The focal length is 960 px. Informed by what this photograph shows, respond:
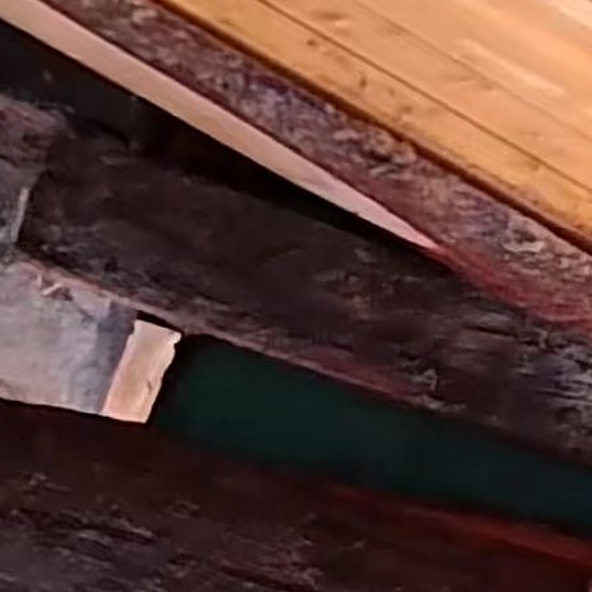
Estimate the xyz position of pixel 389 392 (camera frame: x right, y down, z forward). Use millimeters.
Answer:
(48, 49, 488)

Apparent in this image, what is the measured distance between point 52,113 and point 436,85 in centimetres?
20.7

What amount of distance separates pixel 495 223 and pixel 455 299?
0.215 ft

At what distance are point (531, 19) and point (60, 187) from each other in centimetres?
24.1

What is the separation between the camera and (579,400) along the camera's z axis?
0.483 m

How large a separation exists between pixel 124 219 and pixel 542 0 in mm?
226

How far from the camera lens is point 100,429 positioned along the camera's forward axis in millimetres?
482

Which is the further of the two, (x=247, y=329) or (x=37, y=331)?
(x=37, y=331)

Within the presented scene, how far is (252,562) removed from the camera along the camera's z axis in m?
0.436

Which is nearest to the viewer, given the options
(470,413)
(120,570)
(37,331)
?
(120,570)

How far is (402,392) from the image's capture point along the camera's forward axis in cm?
48.5

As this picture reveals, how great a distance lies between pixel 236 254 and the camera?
0.491m

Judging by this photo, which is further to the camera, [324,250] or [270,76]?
[324,250]

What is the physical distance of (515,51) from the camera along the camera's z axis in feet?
1.494

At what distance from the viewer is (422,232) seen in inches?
18.53

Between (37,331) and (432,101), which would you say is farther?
(37,331)

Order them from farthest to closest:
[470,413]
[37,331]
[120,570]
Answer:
[37,331], [470,413], [120,570]

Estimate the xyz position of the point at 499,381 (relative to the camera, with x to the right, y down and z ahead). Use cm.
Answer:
(10.5, 4.4, 48.8)

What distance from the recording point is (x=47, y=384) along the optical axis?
1015 mm

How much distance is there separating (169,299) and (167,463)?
8.4 centimetres

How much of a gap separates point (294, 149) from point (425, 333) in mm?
113

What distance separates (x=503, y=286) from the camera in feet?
1.550

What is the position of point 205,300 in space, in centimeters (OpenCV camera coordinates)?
(-4.5, 0.3, 49.3)
